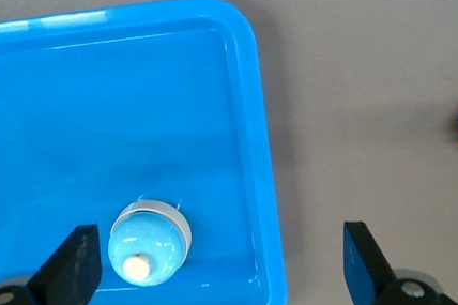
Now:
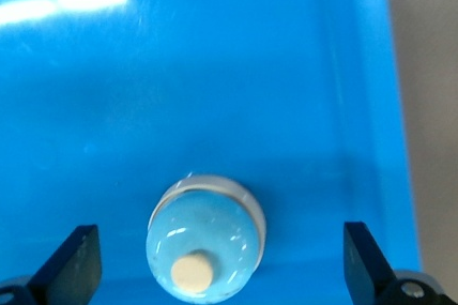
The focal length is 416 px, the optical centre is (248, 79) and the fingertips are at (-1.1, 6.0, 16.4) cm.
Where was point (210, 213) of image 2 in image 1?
[152, 227]
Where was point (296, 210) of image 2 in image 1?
[212, 225]
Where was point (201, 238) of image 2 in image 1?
[144, 244]
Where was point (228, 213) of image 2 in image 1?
[163, 228]
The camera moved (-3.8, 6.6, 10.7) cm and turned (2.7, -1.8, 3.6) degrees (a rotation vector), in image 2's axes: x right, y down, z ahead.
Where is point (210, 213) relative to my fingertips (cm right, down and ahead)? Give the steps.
Match in image 1: (152, 227)
Lens distortion: small
Corrected for the turn = (152, 227) rotated by (-2.7, 1.8, -3.6) degrees = (174, 254)
Parallax in y = 254 - 213 = 41 px
Pixels from centre = 254 - 79 = 175 px
Depth = (focal length * move down - pixels from centre * move ahead) / parallax = (416 * 6.6 - 175 * 10.7) / 41 = (2745.6 - 1872.5) / 41 = 873.1 / 41 = 21.3 cm
Right of the camera = (x - centre x) * depth / focal length = (210 - 248) * 21.3 / 416 = -1.9 cm
Down from the camera = (y - centre y) * depth / focal length = (213 - 79) * 21.3 / 416 = 6.9 cm
Offset = (right, down, depth) - fingertips = (-1.9, 6.9, 21.3) - (-1.1, 6.0, 16.4) = (-0.8, 0.9, 4.9) cm
If I closed now, would that point be between the fingertips? no
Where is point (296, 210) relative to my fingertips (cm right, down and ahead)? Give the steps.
Match in image 1: (212, 225)
Lens distortion: small
Corrected for the turn = (212, 225) rotated by (-2.7, 1.8, -3.6) degrees = (235, 249)
Parallax in x = 235 - 296 = -61 px
Pixels from centre = 235 - 248 = -13 px
Depth = (focal length * move right - pixels from centre * move ahead) / parallax = (416 * (-3.8) - (-13) * 10.7) / (-61) = (-1580.8 - (-139.1)) / (-61) = -1441.7 / (-61) = 23.6 cm
Right of the camera = (x - centre x) * depth / focal length = (296 - 248) * 23.6 / 416 = 2.7 cm
Down from the camera = (y - centre y) * depth / focal length = (210 - 79) * 23.6 / 416 = 7.4 cm
Offset = (right, down, depth) - fingertips = (2.7, 7.4, 23.6) - (-1.1, 6.0, 16.4) = (3.8, 1.4, 7.2) cm
If I closed now, would that point be between the fingertips? no
